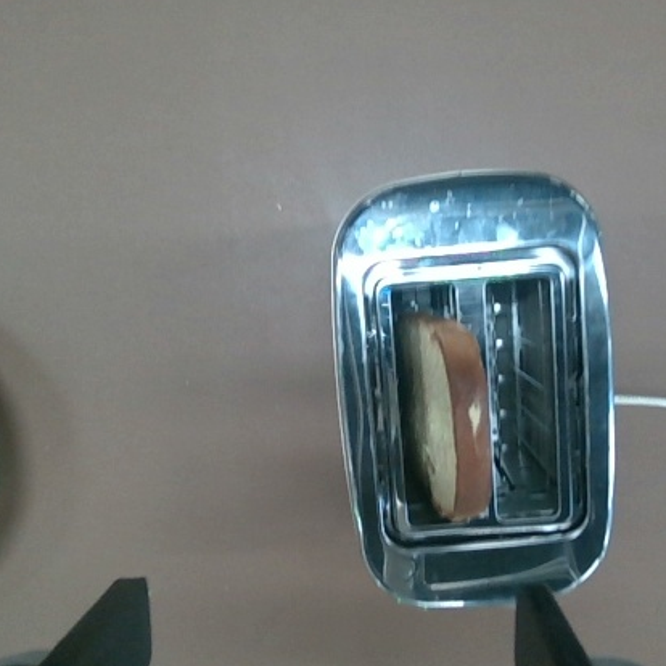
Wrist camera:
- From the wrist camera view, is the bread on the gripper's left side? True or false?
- False
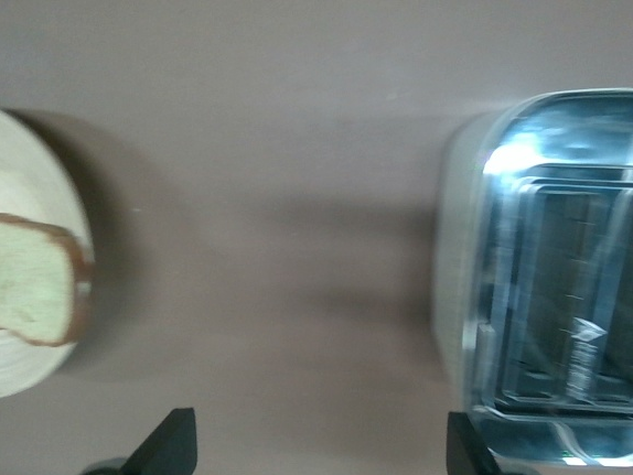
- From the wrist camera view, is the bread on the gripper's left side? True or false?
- True
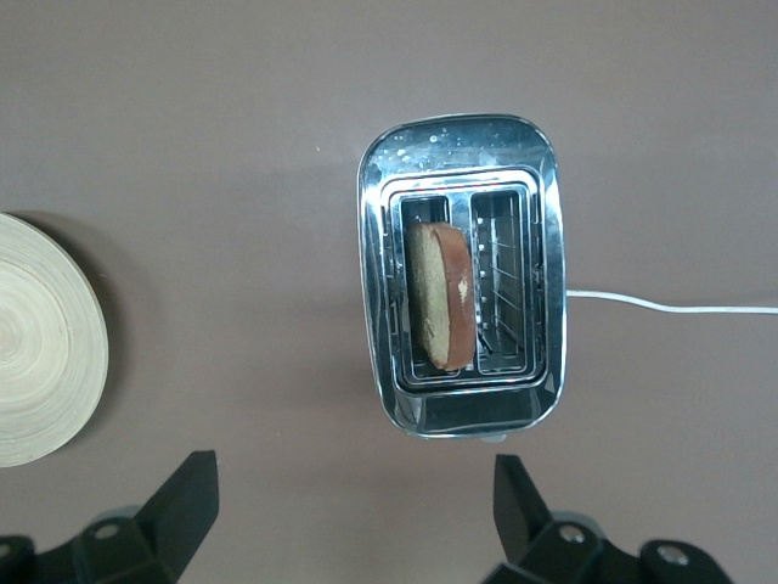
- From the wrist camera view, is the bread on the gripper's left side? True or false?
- False
